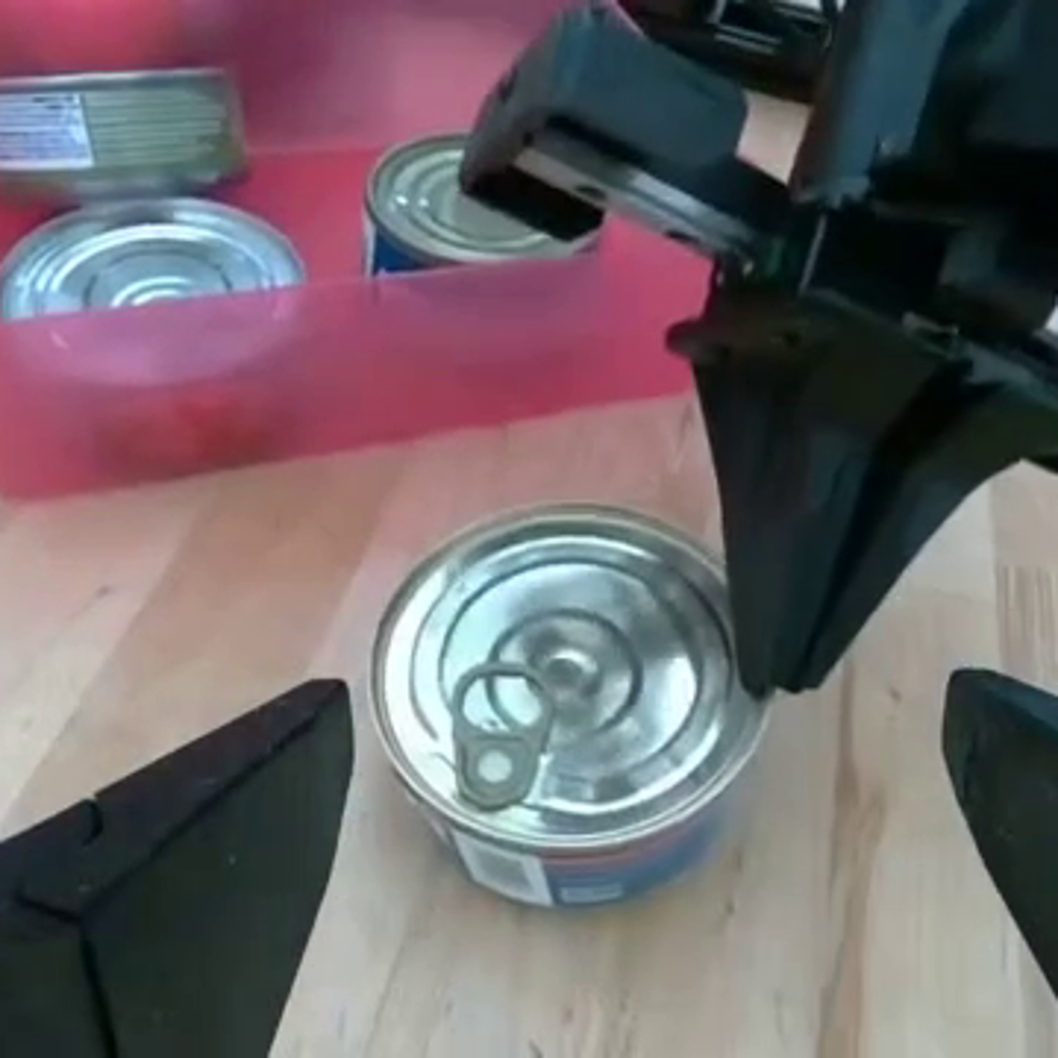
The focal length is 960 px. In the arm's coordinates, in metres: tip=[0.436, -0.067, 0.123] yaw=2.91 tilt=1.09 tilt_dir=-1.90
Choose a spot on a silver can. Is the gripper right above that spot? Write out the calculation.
Silver can: at (565, 709)
Where the gripper would land: (501, 1012)
Offset right in the picture ~ 0.005 m
Offset up in the picture ~ 0.046 m
Picture right, in the arm's axes = (cos(yaw), sin(yaw)) = (cos(2.91), sin(2.91)) = (-0.973, 0.230)
Picture up, in the arm's axes = (-sin(yaw), cos(yaw)) = (-0.230, -0.973)
Move = offset right * picture right + offset up * picture up = 0.005 * (-0.973, 0.230) + 0.046 * (-0.230, -0.973) = (-0.015, -0.044) m
New position = tip + move = (0.436, -0.067) + (-0.015, -0.044) = (0.421, -0.111) m
Distance to move = sqrt((-0.015)**2 + (-0.044)**2) = 0.046 m
Lined up (within 0.02 m)? 0.046 >= 0.02, so no
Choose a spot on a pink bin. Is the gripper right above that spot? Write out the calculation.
Pink bin: at (83, 401)
Where the gripper would land: (501, 1012)
Offset right in the picture ~ -0.118 m
Offset up in the picture ~ 0.126 m
Picture right, in the arm's axes = (cos(yaw), sin(yaw)) = (cos(2.91), sin(2.91)) = (-0.973, 0.230)
Picture up, in the arm's axes = (-sin(yaw), cos(yaw)) = (-0.230, -0.973)
Move = offset right * picture right + offset up * picture up = -0.118 * (-0.973, 0.230) + 0.126 * (-0.230, -0.973) = (0.086, -0.150) m
New position = tip + move = (0.436, -0.067) + (0.086, -0.150) = (0.522, -0.217) m
Distance to move = sqrt(0.086**2 + (-0.150)**2) = 0.173 m
Lined up (within 0.02 m)? 0.173 >= 0.02, so no
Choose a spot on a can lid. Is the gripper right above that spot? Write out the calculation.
Can lid: at (121, 254)
Where the gripper would land: (501, 1012)
Offset right in the picture ~ -0.127 m
Offset up in the picture ~ 0.191 m
Picture right, in the arm's axes = (cos(yaw), sin(yaw)) = (cos(2.91), sin(2.91)) = (-0.973, 0.230)
Picture up, in the arm's axes = (-sin(yaw), cos(yaw)) = (-0.230, -0.973)
Move = offset right * picture right + offset up * picture up = -0.127 * (-0.973, 0.230) + 0.191 * (-0.230, -0.973) = (0.080, -0.215) m
New position = tip + move = (0.436, -0.067) + (0.080, -0.215) = (0.516, -0.282) m
Distance to move = sqrt(0.080**2 + (-0.215)**2) = 0.229 m
Lined up (within 0.02 m)? 0.229 >= 0.02, so no
